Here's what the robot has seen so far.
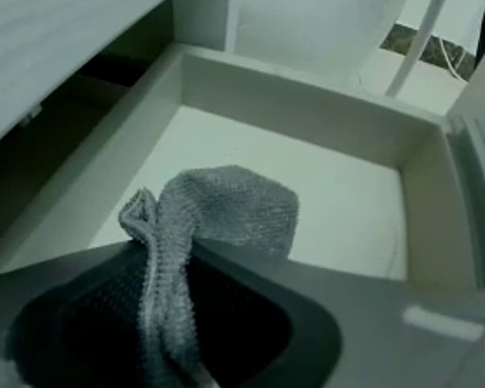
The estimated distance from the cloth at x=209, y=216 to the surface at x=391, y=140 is 17.2 cm.
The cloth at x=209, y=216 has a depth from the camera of 12.4 cm.
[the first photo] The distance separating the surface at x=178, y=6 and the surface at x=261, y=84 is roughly 9.4 cm.
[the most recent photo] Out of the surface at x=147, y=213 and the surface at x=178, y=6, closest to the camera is the surface at x=147, y=213.
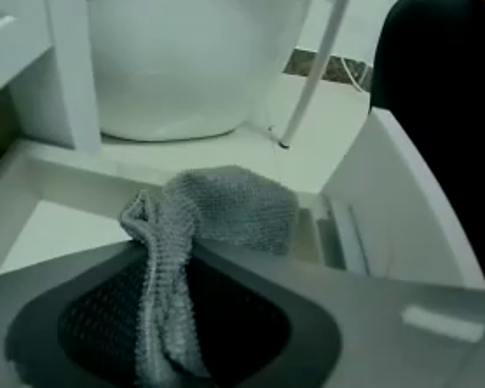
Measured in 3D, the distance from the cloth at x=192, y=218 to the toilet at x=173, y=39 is 42.4 cm.
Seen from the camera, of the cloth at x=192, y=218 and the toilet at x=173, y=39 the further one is the toilet.
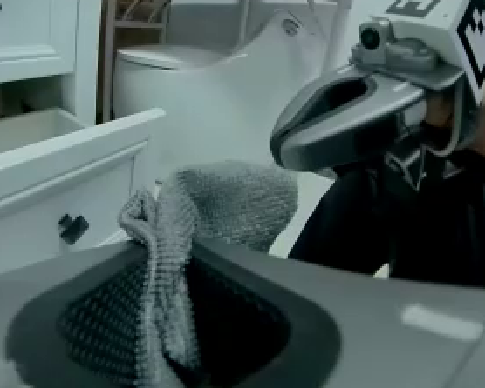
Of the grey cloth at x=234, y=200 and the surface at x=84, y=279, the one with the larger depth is the grey cloth at x=234, y=200.
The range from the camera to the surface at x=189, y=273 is 10.4 cm.
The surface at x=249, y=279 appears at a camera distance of 8.6 cm.
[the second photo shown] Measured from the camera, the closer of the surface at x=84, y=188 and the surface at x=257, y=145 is the surface at x=84, y=188.
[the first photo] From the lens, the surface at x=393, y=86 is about 65.2 cm away.
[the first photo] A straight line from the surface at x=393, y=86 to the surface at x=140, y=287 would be 76.7 cm long.
